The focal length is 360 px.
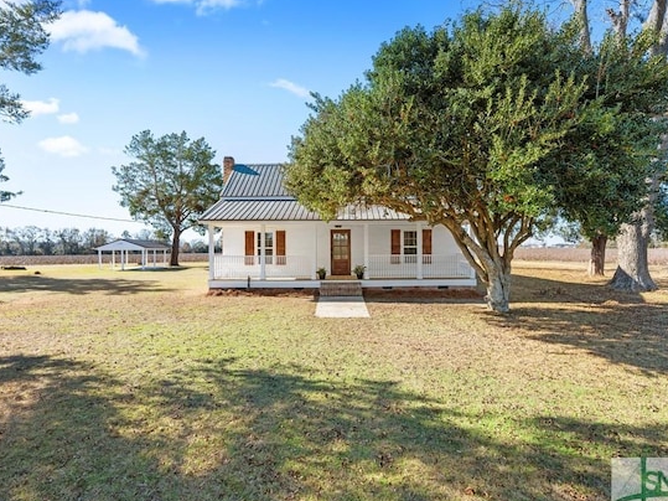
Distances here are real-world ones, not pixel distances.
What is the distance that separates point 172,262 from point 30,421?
3778 cm

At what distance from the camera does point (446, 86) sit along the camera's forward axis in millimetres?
8471

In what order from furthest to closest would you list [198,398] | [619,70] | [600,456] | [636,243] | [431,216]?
[636,243] → [431,216] → [619,70] → [198,398] → [600,456]

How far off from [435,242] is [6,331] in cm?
1549

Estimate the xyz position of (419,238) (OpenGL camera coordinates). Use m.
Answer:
(3.68, 0.52, -15.60)

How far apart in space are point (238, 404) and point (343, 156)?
20.7 feet

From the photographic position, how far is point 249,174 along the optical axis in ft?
69.5

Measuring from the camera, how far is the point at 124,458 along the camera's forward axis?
381 cm

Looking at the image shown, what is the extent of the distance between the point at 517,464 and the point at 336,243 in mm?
14248

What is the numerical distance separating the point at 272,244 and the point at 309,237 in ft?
6.14

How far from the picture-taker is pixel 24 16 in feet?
28.4

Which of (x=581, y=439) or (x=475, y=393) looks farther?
(x=475, y=393)

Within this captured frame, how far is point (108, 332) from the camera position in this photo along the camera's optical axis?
8.99 meters

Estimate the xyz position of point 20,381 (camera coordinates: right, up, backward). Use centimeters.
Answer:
(-498, -207, -594)

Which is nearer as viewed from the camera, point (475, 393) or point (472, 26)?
point (475, 393)

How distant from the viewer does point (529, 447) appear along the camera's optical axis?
384cm

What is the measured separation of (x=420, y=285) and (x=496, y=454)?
12.0 meters

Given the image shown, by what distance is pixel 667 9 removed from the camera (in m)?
13.9

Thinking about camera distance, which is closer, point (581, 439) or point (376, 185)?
point (581, 439)

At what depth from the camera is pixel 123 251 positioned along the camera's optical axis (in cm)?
3452

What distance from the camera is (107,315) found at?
1117 cm

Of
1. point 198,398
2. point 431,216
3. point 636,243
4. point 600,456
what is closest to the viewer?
point 600,456

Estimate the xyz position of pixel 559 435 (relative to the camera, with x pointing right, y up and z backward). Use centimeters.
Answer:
(253, -207, -405)
